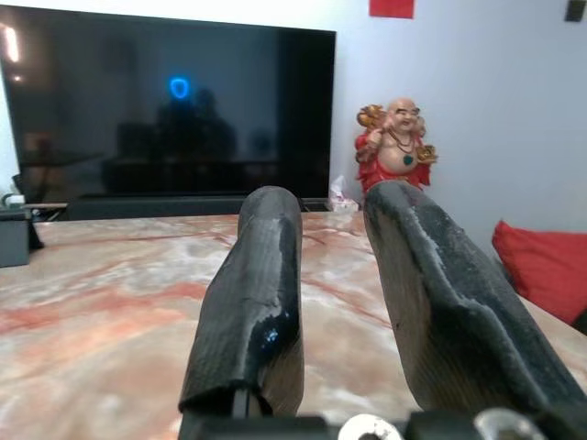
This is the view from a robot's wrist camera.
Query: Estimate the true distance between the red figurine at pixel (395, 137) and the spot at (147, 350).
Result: 1244 millimeters
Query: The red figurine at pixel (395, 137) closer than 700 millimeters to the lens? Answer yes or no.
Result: no
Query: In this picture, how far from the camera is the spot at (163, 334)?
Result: 372 millimeters
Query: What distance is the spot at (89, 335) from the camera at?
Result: 368 millimeters
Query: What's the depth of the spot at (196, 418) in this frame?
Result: 60 millimeters
